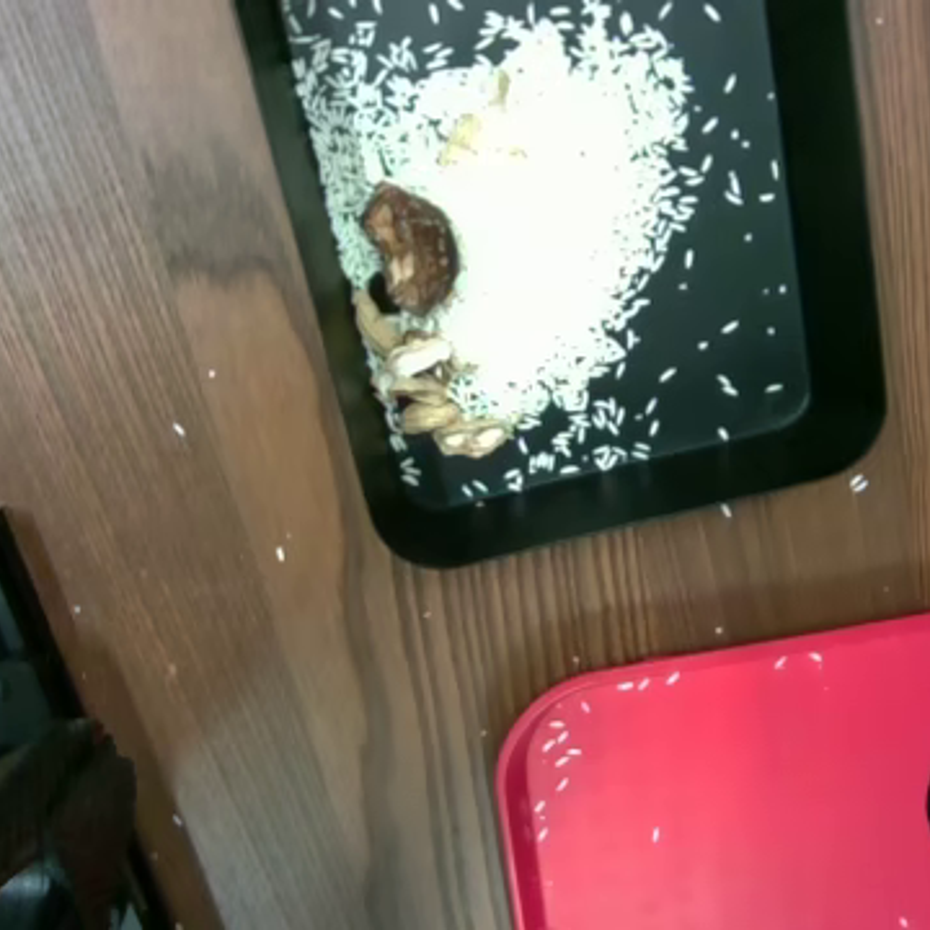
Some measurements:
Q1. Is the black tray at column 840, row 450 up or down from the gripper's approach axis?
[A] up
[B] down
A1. [B] down

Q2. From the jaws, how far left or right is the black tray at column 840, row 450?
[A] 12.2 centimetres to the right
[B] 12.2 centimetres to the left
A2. [A] 12.2 centimetres to the right

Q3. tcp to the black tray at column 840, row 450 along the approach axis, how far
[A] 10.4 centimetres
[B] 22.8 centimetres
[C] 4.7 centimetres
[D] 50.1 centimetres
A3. [B] 22.8 centimetres

